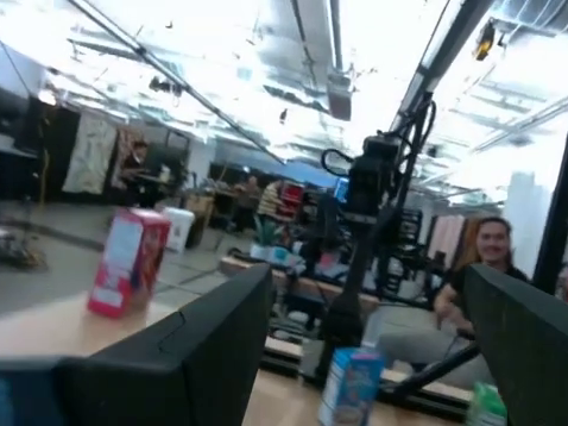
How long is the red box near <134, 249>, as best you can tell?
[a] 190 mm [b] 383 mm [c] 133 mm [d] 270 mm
c

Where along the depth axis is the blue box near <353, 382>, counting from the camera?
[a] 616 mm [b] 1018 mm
a

